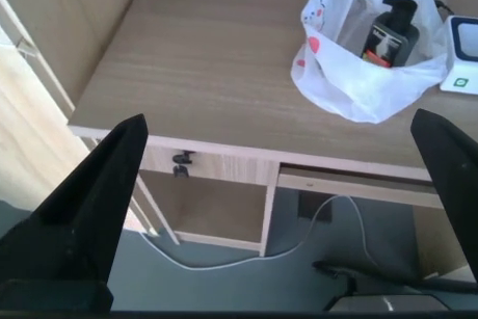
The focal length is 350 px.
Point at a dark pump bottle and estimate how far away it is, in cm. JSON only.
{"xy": [393, 37], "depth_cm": 48.5}
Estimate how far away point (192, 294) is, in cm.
103.8
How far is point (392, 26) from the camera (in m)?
0.479
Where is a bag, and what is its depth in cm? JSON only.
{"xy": [363, 90], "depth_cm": 46.1}
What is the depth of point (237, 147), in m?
0.488
